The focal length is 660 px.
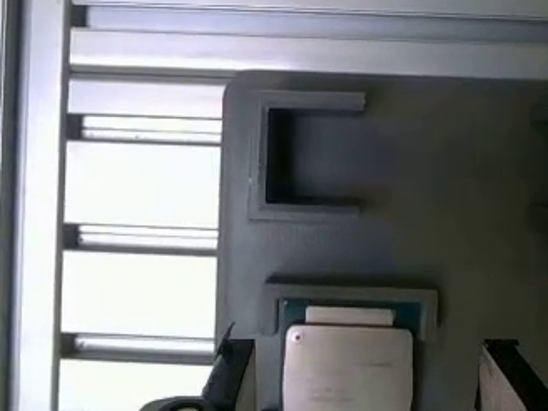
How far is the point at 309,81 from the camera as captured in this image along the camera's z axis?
0.230 metres

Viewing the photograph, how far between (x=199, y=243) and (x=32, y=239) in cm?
6.1

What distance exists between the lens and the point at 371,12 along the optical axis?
0.749 feet

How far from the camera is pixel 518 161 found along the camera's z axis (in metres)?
0.223

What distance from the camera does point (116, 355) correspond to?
0.248m

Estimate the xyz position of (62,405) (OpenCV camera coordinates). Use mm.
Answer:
(-76, 72, 249)

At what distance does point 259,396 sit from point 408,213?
0.266 feet

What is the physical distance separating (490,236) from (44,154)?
161mm

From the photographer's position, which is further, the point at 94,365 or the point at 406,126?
the point at 94,365

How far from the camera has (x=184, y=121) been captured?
238mm

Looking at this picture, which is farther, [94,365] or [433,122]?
[94,365]

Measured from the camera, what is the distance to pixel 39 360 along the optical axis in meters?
0.249

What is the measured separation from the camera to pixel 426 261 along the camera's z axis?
22.8 centimetres

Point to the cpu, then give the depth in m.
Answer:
(351, 390), 0.219 m

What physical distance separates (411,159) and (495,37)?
5.3cm

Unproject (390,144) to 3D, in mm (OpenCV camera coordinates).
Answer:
(40, -21, 226)

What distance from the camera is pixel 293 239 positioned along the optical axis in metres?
0.230
